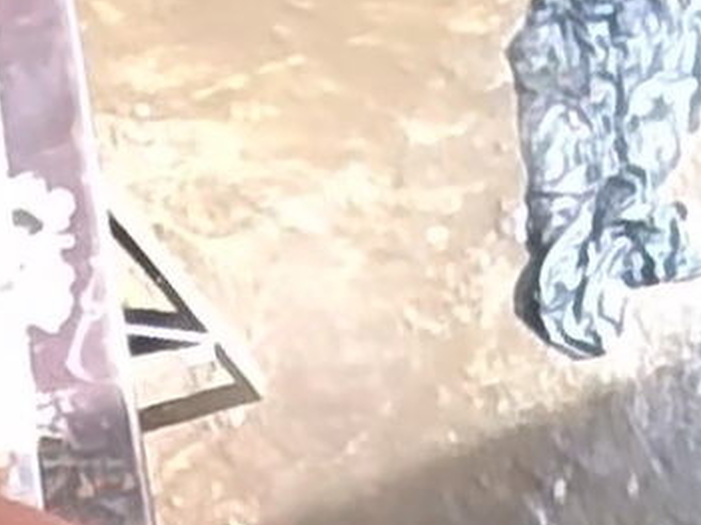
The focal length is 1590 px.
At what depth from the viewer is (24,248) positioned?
108.7 centimetres

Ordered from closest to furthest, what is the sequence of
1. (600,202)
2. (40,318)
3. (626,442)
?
(40,318)
(626,442)
(600,202)

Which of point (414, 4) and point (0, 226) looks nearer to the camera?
point (0, 226)

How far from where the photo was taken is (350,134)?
5.869 ft

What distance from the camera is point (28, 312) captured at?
3.451 feet

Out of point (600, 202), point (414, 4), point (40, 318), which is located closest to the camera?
point (40, 318)

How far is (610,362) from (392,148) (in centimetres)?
35.4

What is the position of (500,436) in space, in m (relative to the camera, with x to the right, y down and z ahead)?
(0.151, 0.175, 1.599)

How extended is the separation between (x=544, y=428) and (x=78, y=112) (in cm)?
65.9

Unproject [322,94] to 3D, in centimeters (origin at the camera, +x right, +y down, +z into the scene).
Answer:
(-3.3, -19.4, 184.9)

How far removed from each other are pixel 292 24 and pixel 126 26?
0.20 m

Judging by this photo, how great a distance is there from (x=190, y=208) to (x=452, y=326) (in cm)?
31.1

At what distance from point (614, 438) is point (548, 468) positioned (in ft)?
0.25

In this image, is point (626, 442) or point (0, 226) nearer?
point (0, 226)

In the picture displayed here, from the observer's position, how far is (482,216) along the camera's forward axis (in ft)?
5.69

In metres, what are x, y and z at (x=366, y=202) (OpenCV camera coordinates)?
(0.017, -0.065, 1.737)

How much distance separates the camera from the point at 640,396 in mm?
1620

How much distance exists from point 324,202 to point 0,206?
2.197ft

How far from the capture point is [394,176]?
5.765 ft

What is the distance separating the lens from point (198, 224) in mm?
1699

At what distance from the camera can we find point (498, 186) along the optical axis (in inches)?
69.31

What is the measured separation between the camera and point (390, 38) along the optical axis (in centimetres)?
190.9
